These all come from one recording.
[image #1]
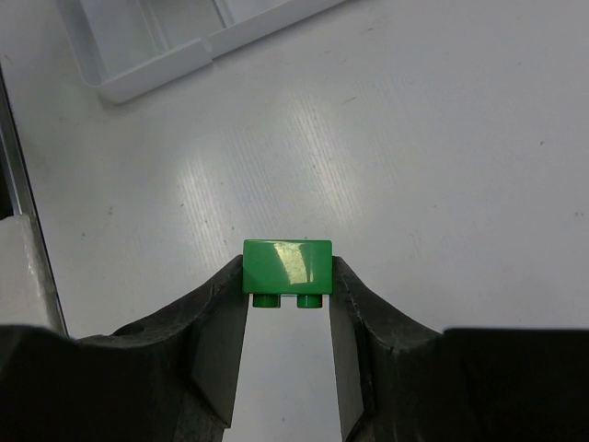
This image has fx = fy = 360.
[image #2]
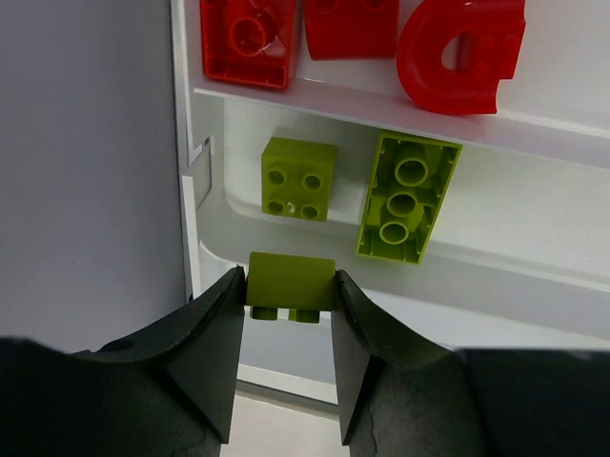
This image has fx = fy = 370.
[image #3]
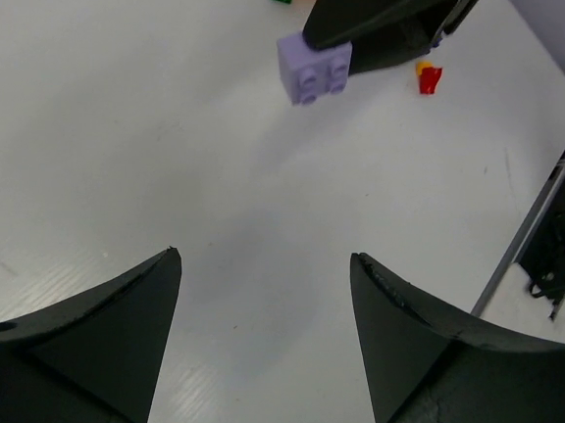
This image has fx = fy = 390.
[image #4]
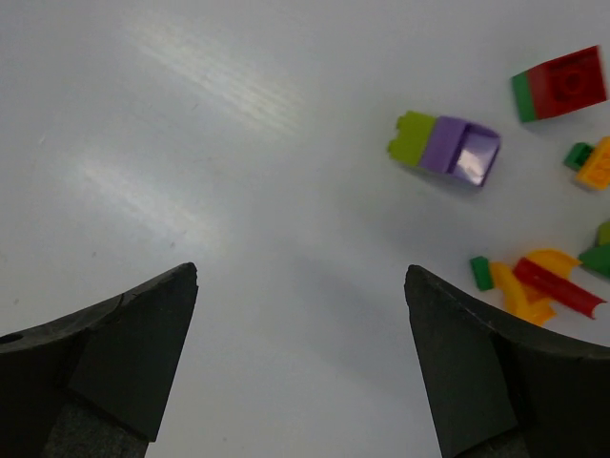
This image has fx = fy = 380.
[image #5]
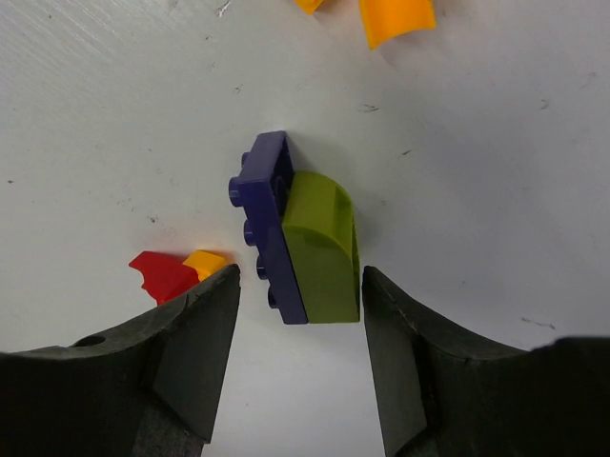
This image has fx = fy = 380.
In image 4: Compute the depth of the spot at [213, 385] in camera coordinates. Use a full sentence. Measured from the camera, the spot at [213, 385] is 11.8 inches away.
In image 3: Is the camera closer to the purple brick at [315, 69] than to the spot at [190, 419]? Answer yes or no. Yes
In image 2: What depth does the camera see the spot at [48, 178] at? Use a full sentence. In camera coordinates, the spot at [48, 178] has a depth of 5.5 inches.
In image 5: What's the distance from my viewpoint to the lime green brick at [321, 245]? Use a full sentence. The lime green brick at [321, 245] appears at a camera distance of 4.5 inches.
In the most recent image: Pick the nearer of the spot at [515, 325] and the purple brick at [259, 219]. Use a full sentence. For the spot at [515, 325] versus the purple brick at [259, 219], closer to the camera is the purple brick at [259, 219].
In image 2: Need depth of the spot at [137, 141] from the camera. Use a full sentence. The spot at [137, 141] lies at roughly 7.3 inches from the camera.
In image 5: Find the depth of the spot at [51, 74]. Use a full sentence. The camera's distance to the spot at [51, 74] comes out to 4.7 inches.
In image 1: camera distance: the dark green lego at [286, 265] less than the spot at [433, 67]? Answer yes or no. Yes
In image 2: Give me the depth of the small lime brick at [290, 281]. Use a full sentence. The camera is separated from the small lime brick at [290, 281] by 5.3 inches.
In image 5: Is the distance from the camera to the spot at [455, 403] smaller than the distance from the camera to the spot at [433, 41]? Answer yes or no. Yes
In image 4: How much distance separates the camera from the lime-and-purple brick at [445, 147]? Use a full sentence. Seen from the camera, the lime-and-purple brick at [445, 147] lies at a depth of 8.4 inches.
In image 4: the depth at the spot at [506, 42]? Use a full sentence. The spot at [506, 42] lies at roughly 9.8 inches from the camera.
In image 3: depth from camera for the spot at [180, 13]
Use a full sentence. From the lens, the spot at [180, 13] is about 15.1 inches away.
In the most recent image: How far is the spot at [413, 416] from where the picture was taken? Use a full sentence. In camera coordinates, the spot at [413, 416] has a depth of 2.8 inches.
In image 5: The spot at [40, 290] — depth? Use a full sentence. The distance from the camera to the spot at [40, 290] is 7.7 inches.
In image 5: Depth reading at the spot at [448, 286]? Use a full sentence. The spot at [448, 286] lies at roughly 6.4 inches from the camera.
